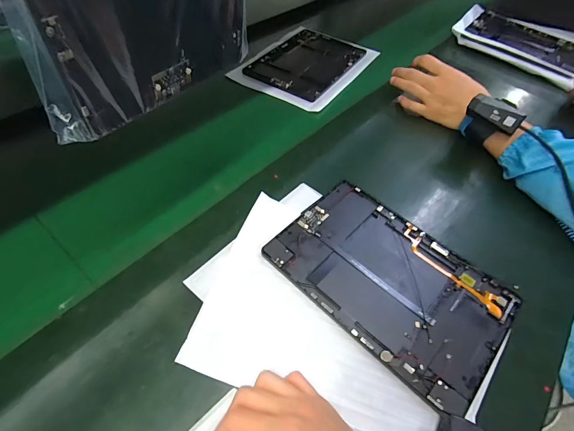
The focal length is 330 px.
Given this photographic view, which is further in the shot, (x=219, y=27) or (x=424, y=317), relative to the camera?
(x=424, y=317)

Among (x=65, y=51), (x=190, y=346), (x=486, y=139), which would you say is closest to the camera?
(x=65, y=51)

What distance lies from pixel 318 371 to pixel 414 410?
8.5 centimetres

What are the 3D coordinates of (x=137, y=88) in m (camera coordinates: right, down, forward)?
(-0.112, -0.095, 0.246)

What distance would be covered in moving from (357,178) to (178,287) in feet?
0.886

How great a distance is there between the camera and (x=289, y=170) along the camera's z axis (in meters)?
0.454

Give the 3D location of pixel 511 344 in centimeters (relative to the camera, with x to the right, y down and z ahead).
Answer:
(22.5, 13.0, 33.0)

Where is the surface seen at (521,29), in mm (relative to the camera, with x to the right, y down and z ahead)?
(552, -439, 774)

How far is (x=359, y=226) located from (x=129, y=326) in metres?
0.264

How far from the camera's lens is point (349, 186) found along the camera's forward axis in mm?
427

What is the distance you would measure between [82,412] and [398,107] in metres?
0.588

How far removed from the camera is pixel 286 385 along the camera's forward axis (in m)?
0.263

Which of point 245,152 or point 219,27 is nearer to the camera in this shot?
point 219,27

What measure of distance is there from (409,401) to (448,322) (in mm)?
90

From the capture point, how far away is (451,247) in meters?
0.381

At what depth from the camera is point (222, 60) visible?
0.980ft

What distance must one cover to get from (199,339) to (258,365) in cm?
6.0

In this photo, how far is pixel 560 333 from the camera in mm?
345

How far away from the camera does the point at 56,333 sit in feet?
0.981

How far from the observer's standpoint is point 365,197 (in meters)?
0.417

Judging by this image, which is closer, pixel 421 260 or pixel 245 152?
pixel 421 260

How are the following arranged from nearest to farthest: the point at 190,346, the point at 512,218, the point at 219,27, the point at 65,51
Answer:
the point at 65,51, the point at 219,27, the point at 190,346, the point at 512,218

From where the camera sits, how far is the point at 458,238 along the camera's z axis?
1.294 ft
